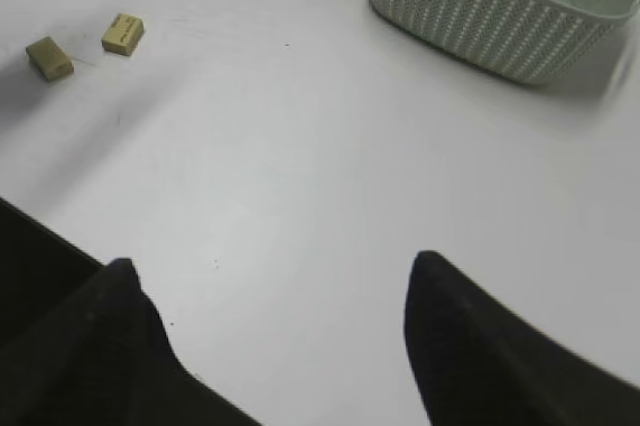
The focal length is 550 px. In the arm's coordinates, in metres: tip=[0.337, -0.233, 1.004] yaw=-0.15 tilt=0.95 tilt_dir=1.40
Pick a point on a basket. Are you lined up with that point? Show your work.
Basket: at (517, 3)
Spot straight below the gripper: (261, 422)
Gap right in the image: about 0.173 m
Gap up in the image: about 0.255 m
Image right, in the arm's axes = (cos(yaw), sin(yaw)) = (cos(-0.15), sin(-0.15)) = (0.989, -0.149)
Image up, in the arm's axes = (-sin(yaw), cos(yaw)) = (0.149, 0.989)
Move = gap right * image right + gap up * image up = 0.173 * (0.989, -0.149) + 0.255 * (0.149, 0.989) = (0.209, 0.226) m
Goal = tip + move = (0.337, -0.233) + (0.209, 0.226) = (0.546, -0.007) m
Length of the move = sqrt(0.209^2 + 0.226^2) = 0.308 m
Lined up (within 0.02 m)? 0.308 >= 0.02, so no
